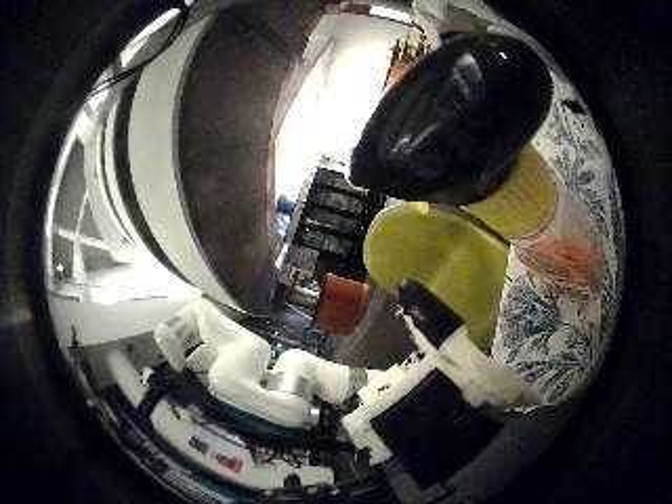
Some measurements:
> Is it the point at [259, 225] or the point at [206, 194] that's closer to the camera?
point at [206, 194]
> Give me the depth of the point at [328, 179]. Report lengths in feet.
11.3
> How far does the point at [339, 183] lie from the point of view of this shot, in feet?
11.3
